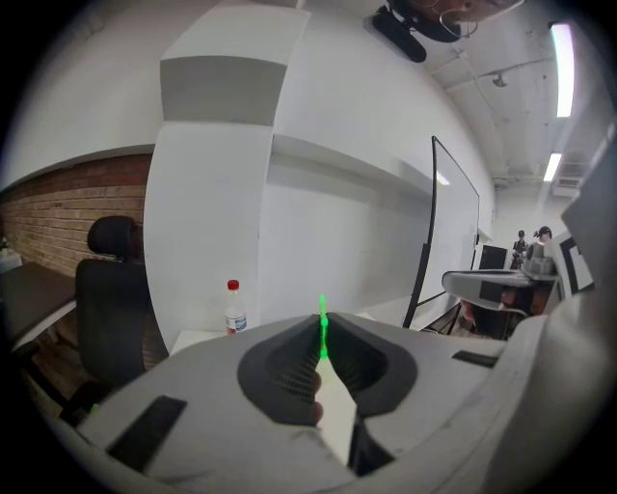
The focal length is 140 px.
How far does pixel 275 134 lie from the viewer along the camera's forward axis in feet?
1.38

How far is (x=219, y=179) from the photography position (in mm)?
362

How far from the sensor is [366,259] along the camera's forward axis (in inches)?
32.67

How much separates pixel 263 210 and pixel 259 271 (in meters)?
0.27

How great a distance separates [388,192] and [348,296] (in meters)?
0.69

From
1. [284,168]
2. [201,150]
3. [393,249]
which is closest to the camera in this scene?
[201,150]

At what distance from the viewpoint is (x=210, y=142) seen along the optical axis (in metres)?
0.33

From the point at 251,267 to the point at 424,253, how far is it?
71.5cm

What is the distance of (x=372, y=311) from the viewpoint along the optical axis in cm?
93.3

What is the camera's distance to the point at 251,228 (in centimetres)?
42.0

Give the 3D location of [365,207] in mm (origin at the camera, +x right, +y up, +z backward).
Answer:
(292, 208, -771)

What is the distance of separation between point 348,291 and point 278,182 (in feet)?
2.26

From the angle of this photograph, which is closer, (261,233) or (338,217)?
(261,233)

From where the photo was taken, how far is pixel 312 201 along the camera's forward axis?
65.7cm

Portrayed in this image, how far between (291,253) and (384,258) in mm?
604

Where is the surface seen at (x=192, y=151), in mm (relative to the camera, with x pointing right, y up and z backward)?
(-361, 278, -314)

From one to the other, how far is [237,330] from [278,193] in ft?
1.74

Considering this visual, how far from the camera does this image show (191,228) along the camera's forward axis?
353mm

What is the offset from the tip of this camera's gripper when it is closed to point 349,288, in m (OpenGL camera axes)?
(0.202, -0.204, -0.707)

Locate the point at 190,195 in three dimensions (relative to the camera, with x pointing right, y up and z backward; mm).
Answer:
(-359, 145, -337)

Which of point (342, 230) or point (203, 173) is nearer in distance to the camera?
point (203, 173)

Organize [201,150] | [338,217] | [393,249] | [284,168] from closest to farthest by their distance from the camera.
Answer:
[201,150] → [284,168] → [338,217] → [393,249]

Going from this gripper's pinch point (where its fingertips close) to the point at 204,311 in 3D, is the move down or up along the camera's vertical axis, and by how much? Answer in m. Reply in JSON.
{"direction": "down", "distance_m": 0.169}

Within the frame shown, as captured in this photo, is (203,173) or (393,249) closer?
(203,173)

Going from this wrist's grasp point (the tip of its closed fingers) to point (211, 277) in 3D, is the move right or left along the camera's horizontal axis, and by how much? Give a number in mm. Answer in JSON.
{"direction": "left", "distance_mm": 326}

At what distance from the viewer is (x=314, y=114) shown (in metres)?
0.44

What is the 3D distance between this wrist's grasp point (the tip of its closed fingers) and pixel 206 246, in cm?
42.5
